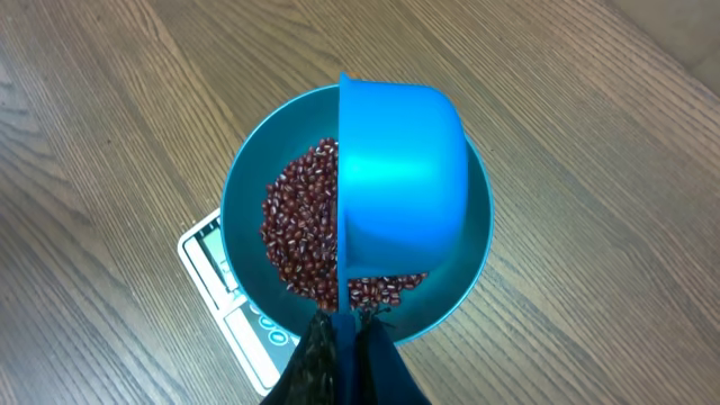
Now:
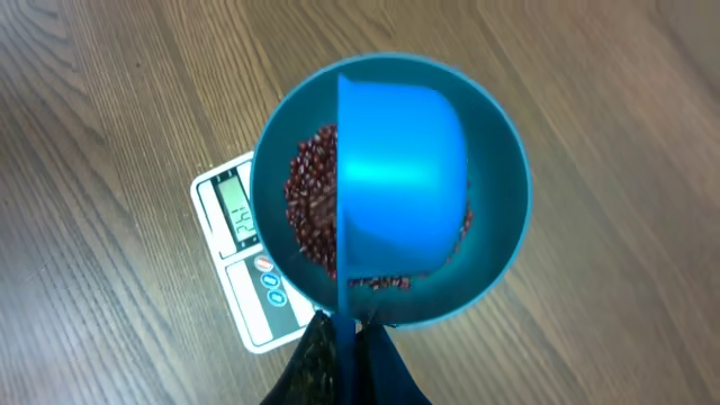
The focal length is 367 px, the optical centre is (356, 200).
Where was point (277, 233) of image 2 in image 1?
[261, 275]
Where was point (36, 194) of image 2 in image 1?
[34, 284]
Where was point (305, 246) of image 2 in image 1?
[291, 283]
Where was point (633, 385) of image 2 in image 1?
[649, 351]
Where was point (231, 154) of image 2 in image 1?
[210, 207]
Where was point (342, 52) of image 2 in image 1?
[297, 87]
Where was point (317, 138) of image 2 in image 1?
[283, 177]
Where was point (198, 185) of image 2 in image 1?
[184, 243]
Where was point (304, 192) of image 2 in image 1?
[280, 232]
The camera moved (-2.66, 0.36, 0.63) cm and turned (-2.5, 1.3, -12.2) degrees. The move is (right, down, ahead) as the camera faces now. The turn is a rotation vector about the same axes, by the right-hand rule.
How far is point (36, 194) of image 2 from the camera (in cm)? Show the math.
In image 1: (34, 284)
Lens distortion: small
Without the rotation = (34, 284) rotated by (2.5, -1.3, 12.2) degrees = (12, 197)
Disparity in x = 12 - 36 = -24 px
Pixels from centre = 12 - 356 = -344 px
Depth = (focal length * move right - pixels from centre * move ahead) / disparity = (367 * (-2.66) - (-344) * 0.63) / (-24) = (-976.22 - (-216.72)) / (-24) = -759.5 / (-24) = 31.6 cm
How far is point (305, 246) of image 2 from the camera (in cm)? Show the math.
In image 1: (291, 283)
Lens distortion: small
Without the rotation = (291, 283) rotated by (2.5, -1.3, 12.2) degrees = (269, 250)
Disparity in x = 269 - 305 = -36 px
Pixels from centre = 269 - 356 = -87 px
Depth = (focal length * move right - pixels from centre * move ahead) / disparity = (367 * (-2.66) - (-87) * 0.63) / (-36) = (-976.22 - (-54.81)) / (-36) = -921.41 / (-36) = 25.6 cm
